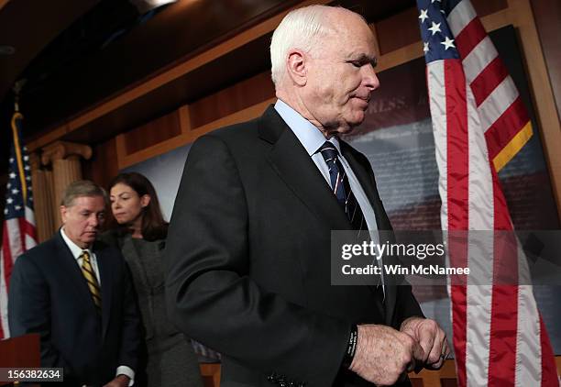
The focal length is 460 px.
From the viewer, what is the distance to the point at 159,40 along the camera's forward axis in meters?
3.75

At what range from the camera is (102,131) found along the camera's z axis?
5.01 meters

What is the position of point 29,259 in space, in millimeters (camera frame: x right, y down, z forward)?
(-1309, 347, 2414)

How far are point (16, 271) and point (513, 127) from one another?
2681 millimetres

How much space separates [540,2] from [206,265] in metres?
2.78

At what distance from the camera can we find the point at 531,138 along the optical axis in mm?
2664

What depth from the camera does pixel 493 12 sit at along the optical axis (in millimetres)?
2871

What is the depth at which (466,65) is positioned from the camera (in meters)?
2.45

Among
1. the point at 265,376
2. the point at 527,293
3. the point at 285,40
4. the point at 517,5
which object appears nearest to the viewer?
the point at 265,376

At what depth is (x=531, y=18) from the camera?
272cm

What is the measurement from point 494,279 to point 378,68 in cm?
177

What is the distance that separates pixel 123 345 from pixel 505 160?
7.58 ft

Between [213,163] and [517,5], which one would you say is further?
[517,5]

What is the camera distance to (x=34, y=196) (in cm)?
535

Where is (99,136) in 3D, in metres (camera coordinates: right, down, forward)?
(-2.01, -0.64, 5.13)

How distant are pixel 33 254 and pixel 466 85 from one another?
2.41 meters

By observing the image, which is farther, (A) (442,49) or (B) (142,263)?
(B) (142,263)

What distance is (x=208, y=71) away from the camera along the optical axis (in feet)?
12.9

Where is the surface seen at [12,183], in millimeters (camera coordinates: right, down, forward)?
(-2594, -93, 4473)

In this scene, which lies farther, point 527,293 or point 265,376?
point 527,293

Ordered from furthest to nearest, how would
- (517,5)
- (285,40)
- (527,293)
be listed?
1. (517,5)
2. (527,293)
3. (285,40)

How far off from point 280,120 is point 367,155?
86.2 inches

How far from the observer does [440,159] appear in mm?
2326
